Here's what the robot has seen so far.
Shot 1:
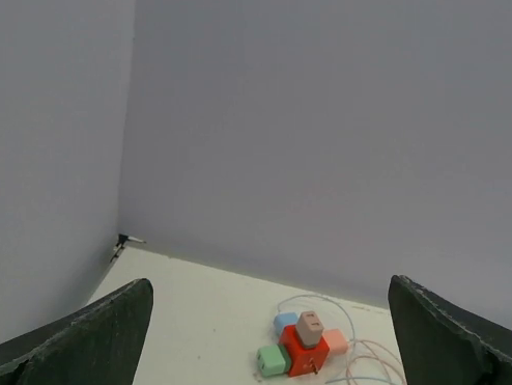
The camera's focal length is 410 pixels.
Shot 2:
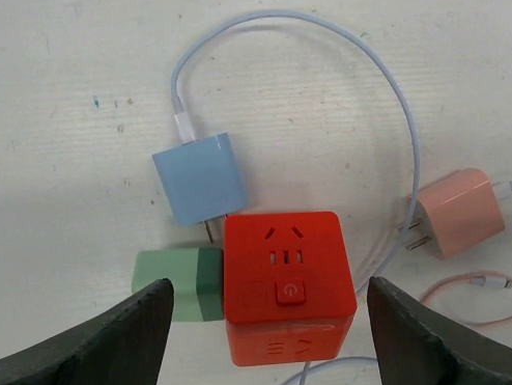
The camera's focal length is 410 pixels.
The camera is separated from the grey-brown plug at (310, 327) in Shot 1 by 612 mm.
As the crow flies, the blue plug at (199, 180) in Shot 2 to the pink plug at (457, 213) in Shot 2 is 147 mm.
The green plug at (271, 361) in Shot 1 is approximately 48 mm in width.
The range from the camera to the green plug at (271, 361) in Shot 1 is 622 mm.
